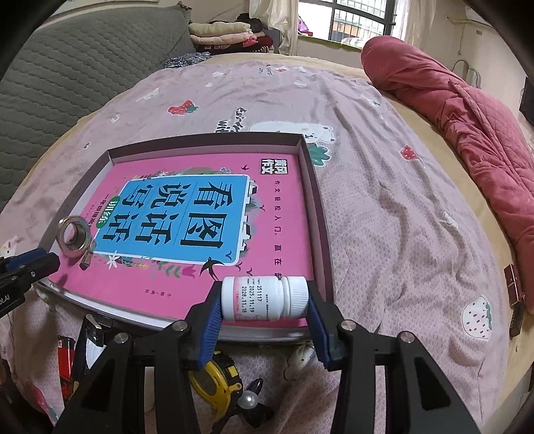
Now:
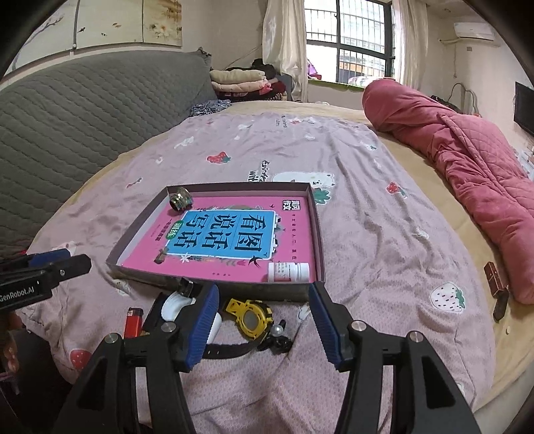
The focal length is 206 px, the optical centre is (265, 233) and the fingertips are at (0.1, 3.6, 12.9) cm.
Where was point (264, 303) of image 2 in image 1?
[224, 355]
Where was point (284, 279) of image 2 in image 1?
[257, 321]
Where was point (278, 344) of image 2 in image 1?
[250, 421]
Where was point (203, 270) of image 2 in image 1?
[133, 284]
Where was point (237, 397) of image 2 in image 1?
out of view
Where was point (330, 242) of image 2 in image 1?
[336, 231]
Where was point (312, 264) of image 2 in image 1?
[308, 271]
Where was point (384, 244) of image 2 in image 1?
[411, 236]
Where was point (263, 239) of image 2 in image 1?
[227, 225]
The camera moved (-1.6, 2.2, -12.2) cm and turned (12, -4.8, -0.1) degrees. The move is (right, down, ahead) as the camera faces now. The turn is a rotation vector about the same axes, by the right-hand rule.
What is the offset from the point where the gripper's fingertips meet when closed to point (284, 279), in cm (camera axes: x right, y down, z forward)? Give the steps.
In image 1: (257, 321)
Lens distortion: small
Without the rotation = (257, 321) rotated by (-12, 4.8, 0.1) degrees = (274, 378)
Disparity in y = 378 - 279 = 99 px
Pixels from centre = 378 - 233 = 145 px
Depth = (focal length * move down - pixels from centre * move ahead) / disparity = (206 * 2.2 - 145 * (-12.2)) / 99 = (453.2 - (-1769)) / 99 = 2222.2 / 99 = 22.4 cm
Right of the camera = (x - centre x) * depth / focal length = (284 - 265) * 22.4 / 206 = 2.1 cm
Down from the camera = (y - centre y) * depth / focal length = (279 - 233) * 22.4 / 206 = 5.0 cm
From the fingertips = (right, down, depth) - fingertips = (2.1, 5.0, 22.4) - (0.1, 3.6, 12.9) = (2.0, 1.4, 9.5) cm
Between the fingers? no
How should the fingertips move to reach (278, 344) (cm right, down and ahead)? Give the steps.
In image 1: (250, 421)
Lens distortion: too large to triangulate
Depth ~ 18.8 cm
Right of the camera ~ 1.3 cm
Down from the camera ~ 11.4 cm
From the fingertips = (right, down, depth) - fingertips = (1.3, 11.4, 18.8) - (0.1, 3.6, 12.9) = (1.2, 7.8, 5.9) cm
Between the fingers? no
